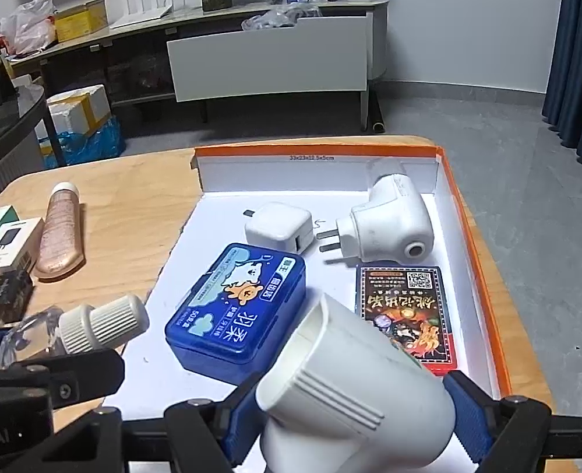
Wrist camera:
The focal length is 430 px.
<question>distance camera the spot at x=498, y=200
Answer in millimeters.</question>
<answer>Approx. 1057mm</answer>
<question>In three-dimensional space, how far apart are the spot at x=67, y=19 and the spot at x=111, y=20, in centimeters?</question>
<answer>Approx. 20.8cm</answer>
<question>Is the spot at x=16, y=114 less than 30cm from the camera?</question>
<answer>No</answer>
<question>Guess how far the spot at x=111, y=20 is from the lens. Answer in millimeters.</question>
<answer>Approx. 1541mm</answer>
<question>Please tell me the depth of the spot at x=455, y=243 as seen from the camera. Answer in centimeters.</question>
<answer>Approx. 28.1cm</answer>
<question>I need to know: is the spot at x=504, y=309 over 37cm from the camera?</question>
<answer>No</answer>
